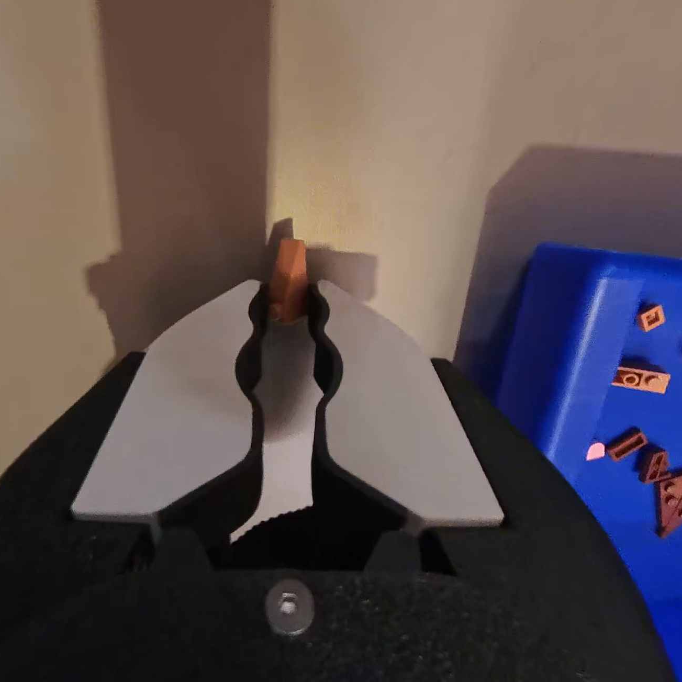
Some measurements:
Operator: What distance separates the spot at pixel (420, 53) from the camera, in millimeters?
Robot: 128 mm
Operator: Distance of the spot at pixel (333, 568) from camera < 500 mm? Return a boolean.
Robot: true
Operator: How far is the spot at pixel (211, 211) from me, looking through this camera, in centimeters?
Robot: 13.1 cm
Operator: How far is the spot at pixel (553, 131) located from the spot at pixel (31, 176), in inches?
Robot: 6.7 in
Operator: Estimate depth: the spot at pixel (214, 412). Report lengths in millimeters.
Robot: 79 mm
